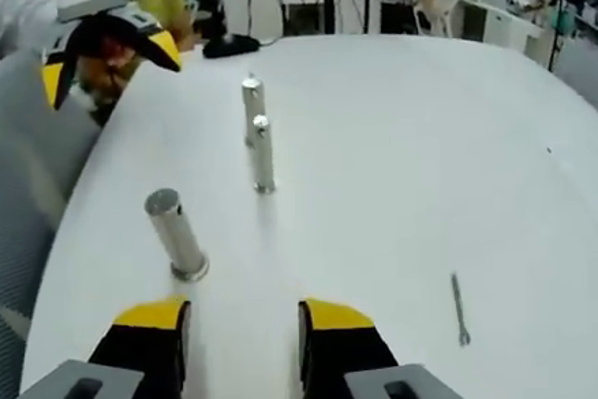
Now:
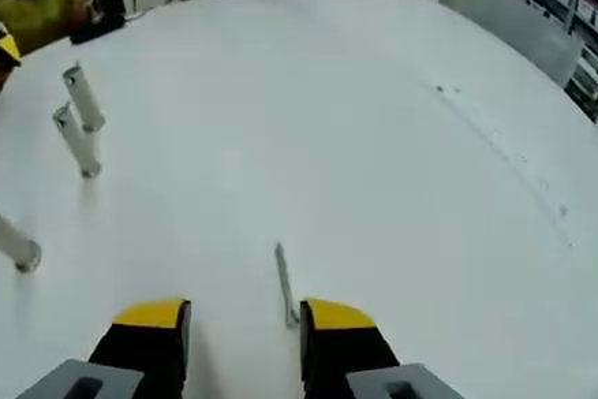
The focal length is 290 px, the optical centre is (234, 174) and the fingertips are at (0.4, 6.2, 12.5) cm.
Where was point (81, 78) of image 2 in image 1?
[260, 92]
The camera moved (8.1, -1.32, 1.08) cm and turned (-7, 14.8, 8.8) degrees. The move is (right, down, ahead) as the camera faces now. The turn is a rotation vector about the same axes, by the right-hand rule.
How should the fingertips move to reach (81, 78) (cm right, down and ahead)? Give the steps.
Match in image 1: (260, 92)
Lens distortion: too large to triangulate
Depth by eye: about 21.9 cm
Right of the camera: about -13.5 cm
Down from the camera: about -8.4 cm
From the fingertips = (right, down, depth) - fingertips = (-13.5, -8.4, 21.9) - (0.4, 6.2, 12.5) = (-13.9, -14.6, 9.4) cm
Between the fingers? no
